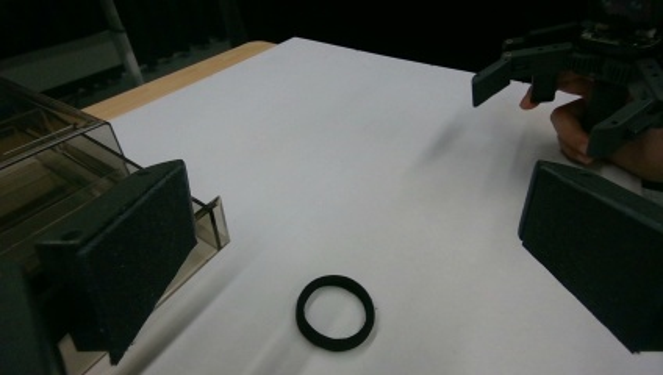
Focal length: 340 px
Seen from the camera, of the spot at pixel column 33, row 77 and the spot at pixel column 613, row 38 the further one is the spot at pixel column 33, row 77.
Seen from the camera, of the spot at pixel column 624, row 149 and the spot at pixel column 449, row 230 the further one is the spot at pixel column 624, row 149.
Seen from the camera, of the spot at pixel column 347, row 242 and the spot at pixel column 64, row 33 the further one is the spot at pixel column 64, row 33.
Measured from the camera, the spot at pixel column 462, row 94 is 16.8 inches away.
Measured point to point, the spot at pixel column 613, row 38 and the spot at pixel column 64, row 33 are 87.1 inches apart.
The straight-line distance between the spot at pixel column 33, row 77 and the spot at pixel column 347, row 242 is 70.0 inches.
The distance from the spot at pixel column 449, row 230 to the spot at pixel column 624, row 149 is 7.3 inches.
